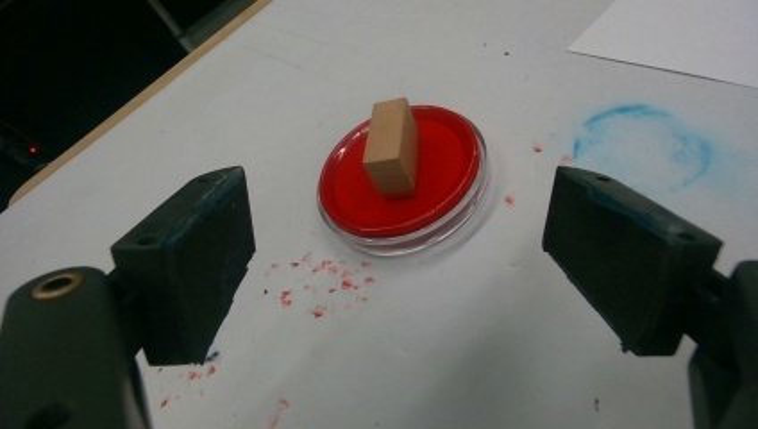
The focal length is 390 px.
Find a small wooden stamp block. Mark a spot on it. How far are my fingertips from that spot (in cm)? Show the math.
Where the fingertips would meet: pixel (396, 197), depth ≈ 10.8 cm
Small wooden stamp block: pixel (390, 149), depth ≈ 14.8 cm
Forward = object depth - fingertip depth = 14.8 - 10.8 = 4.0 cm
Right of the fingertips ≈ 0.0 cm
Down from the fingertips ≈ -2.0 cm
Total distance = sqrt(forward^2 + right^2 + down^2) = sqrt(4.0^2 + 0.0^2 + (-2.0)^2) = 4.5 cm
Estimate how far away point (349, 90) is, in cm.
25.3
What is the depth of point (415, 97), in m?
0.22
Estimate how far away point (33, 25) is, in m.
1.29
